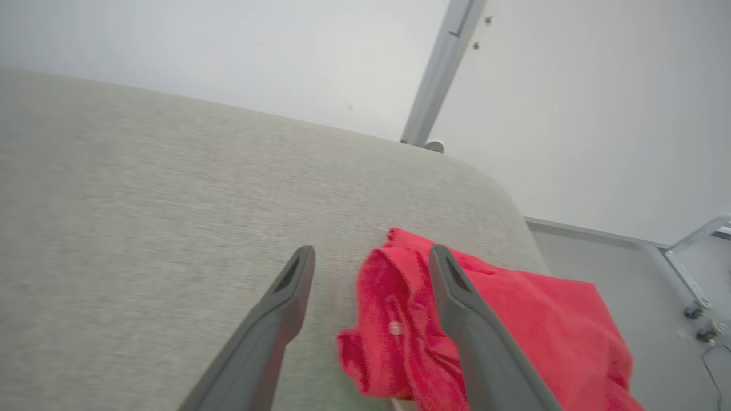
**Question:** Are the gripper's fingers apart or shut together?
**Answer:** The gripper is open, with a gap between its two fingers.

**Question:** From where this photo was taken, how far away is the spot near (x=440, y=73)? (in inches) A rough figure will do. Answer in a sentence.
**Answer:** I'd estimate 18 inches.

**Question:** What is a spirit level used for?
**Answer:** A spirit level is used to check whether a surface is perfectly horizontal or vertical.

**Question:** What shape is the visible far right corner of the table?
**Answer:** Rounded

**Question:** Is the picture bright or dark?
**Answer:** The picture is bright, with a pale, slightly washed-out look.

